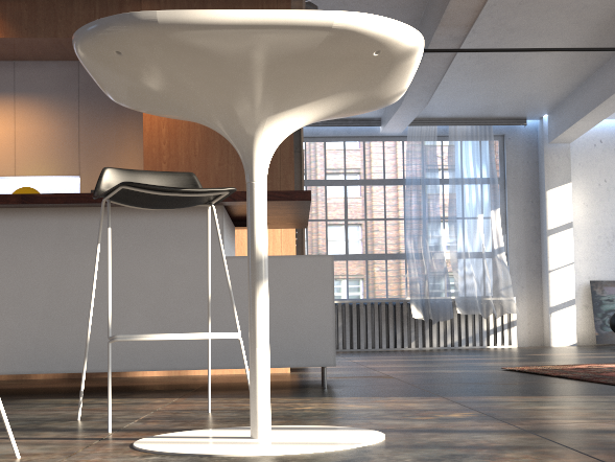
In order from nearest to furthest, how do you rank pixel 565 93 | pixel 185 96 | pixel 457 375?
pixel 185 96 < pixel 457 375 < pixel 565 93

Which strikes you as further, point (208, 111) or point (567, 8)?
point (567, 8)

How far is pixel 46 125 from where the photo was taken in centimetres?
732

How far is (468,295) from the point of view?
15107 mm

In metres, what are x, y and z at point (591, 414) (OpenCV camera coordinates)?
(0.86, 0.56, 2.74)

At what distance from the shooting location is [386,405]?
11.0 ft

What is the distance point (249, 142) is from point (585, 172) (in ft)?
48.8

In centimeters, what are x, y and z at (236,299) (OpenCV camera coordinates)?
(-35, 34, 454)

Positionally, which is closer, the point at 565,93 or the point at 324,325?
the point at 324,325

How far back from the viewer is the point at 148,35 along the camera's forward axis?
2.02 m

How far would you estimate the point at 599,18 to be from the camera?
11051mm

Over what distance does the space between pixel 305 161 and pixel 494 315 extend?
13.8 ft

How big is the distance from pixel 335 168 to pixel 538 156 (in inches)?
142

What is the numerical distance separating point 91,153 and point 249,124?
5.25 m

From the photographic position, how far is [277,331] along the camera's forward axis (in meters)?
4.53

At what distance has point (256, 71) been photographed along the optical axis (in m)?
2.13

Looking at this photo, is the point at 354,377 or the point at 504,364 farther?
the point at 504,364

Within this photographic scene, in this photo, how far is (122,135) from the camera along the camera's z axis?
732 cm

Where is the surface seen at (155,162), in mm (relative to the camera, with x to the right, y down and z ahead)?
(-1089, -484, 6739)

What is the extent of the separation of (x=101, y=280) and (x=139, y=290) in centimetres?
19

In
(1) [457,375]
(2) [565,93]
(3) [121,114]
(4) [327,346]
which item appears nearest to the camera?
(4) [327,346]

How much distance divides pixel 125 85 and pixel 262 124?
13.5 inches

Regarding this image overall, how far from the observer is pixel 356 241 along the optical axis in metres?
16.0
